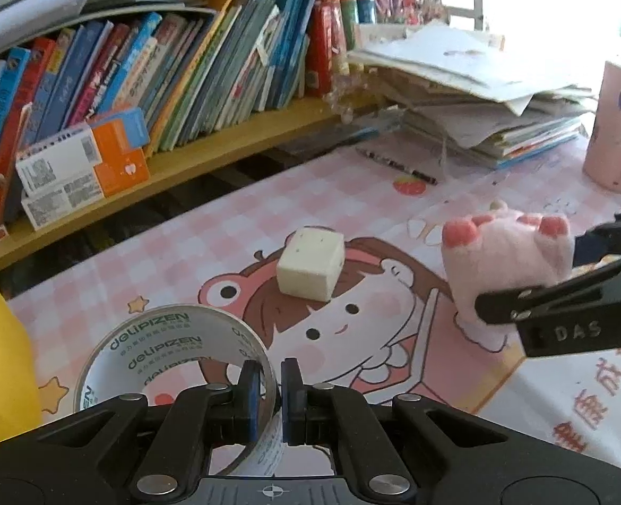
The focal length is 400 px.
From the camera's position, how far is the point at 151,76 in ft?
1.315

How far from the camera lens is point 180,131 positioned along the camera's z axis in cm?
45.3

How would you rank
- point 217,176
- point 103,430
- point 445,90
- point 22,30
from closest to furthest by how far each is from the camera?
1. point 103,430
2. point 22,30
3. point 445,90
4. point 217,176

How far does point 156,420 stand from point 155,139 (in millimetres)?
425

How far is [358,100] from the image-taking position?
0.519m

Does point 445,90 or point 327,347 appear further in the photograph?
point 445,90

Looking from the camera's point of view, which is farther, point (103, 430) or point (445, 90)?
point (445, 90)

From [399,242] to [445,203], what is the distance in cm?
8.5

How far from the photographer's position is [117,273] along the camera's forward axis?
0.344 m

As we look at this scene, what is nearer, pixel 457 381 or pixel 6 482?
pixel 6 482

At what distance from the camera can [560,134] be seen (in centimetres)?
48.0

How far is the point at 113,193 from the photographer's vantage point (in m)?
0.385

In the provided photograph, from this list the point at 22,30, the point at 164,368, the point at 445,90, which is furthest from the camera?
the point at 445,90

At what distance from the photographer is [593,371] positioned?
0.730 ft

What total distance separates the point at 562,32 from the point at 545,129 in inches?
10.97

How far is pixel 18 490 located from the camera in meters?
0.044

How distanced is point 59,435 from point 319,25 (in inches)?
21.70

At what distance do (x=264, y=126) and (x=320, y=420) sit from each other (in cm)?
44.5

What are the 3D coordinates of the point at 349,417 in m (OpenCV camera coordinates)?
(0.009, 0.037, 0.083)

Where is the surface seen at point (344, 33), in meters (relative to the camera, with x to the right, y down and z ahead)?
(0.058, -0.333, 0.537)

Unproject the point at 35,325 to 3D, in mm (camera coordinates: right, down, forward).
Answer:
(-251, 65, 295)

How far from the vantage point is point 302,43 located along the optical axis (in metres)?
0.493

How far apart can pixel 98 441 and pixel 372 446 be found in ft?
0.180
